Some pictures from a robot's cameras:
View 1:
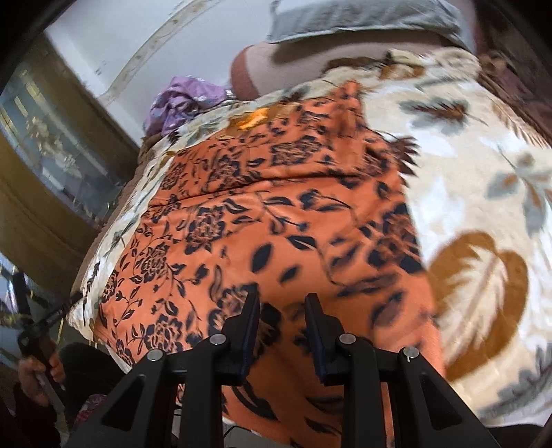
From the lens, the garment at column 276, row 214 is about 9 inches away.
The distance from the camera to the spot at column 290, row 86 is 20 inches.
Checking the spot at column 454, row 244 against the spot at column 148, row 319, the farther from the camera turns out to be the spot at column 148, row 319.
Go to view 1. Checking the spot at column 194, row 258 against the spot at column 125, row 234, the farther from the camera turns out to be the spot at column 125, row 234.
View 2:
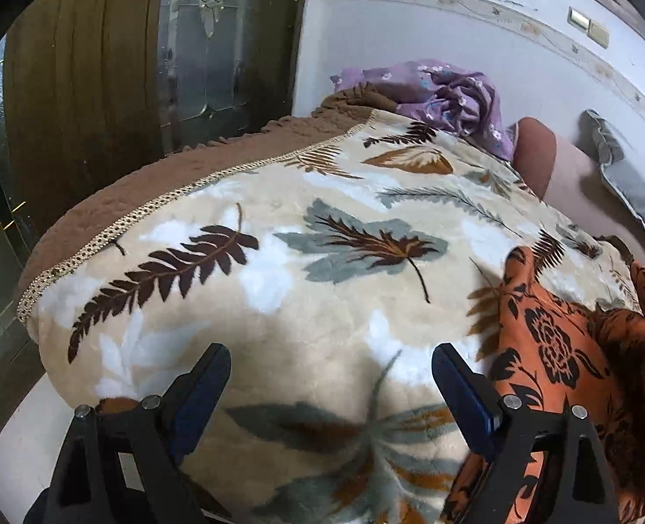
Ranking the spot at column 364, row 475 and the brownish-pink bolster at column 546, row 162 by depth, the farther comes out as the brownish-pink bolster at column 546, row 162.
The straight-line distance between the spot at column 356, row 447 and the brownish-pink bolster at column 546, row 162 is 29 inches.
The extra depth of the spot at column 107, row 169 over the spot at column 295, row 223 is 9 inches.
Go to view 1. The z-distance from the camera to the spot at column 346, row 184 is 8 inches.
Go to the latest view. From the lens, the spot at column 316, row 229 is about 10 inches away.
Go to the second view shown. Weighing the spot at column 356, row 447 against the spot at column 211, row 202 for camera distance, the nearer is the spot at column 356, row 447.
